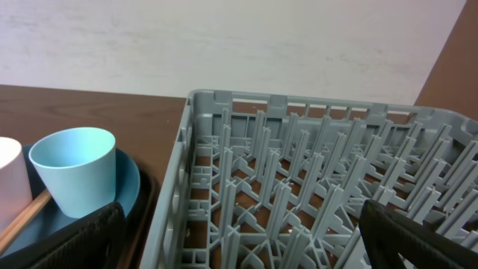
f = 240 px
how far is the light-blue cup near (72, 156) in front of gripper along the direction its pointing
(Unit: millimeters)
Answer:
Approximately 169 millimeters.
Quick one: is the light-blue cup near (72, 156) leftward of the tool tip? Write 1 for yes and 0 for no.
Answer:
1
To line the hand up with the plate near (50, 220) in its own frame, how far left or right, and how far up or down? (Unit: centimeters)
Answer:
20.6 centimeters left, then 12.6 centimeters down.
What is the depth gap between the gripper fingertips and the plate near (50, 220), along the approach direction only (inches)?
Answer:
Approximately 5.0 inches.
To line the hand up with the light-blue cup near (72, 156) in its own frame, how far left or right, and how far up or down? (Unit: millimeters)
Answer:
192 millimeters left, then 68 millimeters down.
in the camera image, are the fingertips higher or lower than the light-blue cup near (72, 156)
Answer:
Lower.
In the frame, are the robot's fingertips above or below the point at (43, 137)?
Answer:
Below.
